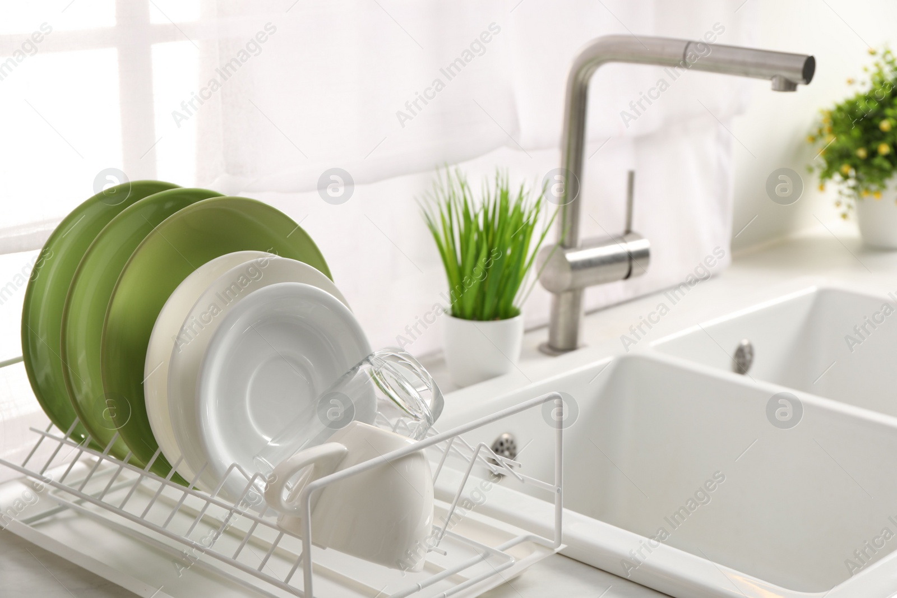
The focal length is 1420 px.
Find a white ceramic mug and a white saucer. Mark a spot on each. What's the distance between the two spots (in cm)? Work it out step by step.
White ceramic mug: at (361, 499), depth: about 103.7 cm
White saucer: at (201, 339), depth: about 113.1 cm
Difference across the image: about 17.6 cm
Depth difference = 113.1 - 103.7 = 9.4 cm
Total distance = sqrt(difference across the image^2 + depth difference^2) = sqrt(17.6^2 + 9.4^2) = 20.0 cm
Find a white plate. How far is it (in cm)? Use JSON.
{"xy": [169, 337], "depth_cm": 115.2}
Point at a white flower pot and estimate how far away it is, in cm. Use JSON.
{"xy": [482, 348], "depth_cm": 159.4}
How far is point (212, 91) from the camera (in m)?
1.446
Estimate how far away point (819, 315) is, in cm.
196.5
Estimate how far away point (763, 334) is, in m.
1.895
